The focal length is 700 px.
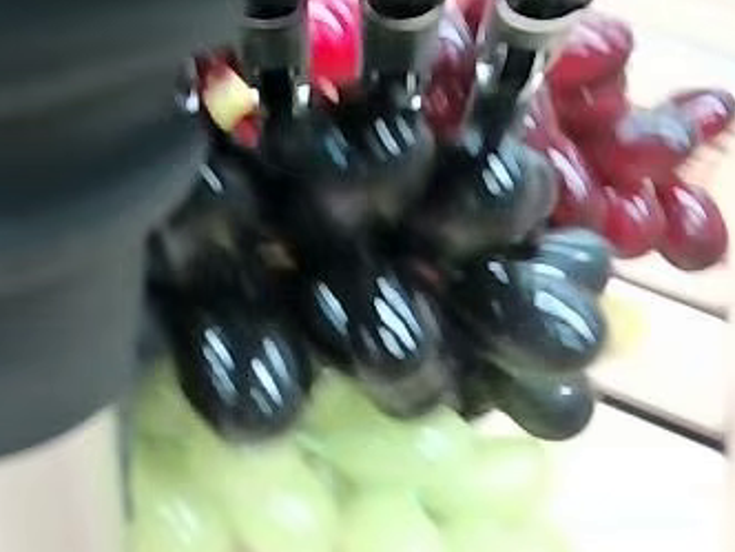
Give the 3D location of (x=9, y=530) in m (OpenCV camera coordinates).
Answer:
(-0.038, 0.027, 0.069)

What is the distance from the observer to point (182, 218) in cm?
12.3

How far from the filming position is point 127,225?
2.36 inches

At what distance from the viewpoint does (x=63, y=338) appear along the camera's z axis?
0.204 feet

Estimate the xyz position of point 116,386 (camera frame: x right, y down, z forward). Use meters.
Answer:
(-0.026, 0.012, 0.070)

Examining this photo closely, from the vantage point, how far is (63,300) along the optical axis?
0.06m

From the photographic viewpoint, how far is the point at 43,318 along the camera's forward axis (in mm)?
60

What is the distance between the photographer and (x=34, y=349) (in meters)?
0.06

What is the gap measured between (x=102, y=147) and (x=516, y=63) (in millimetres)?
93

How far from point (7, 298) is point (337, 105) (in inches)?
3.52

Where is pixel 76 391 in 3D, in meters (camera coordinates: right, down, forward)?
(-0.029, 0.011, 0.066)

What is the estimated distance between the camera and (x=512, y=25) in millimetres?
124

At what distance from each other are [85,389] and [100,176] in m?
0.02

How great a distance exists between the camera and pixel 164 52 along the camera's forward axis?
0.181 ft

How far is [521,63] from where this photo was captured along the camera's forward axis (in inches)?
5.20
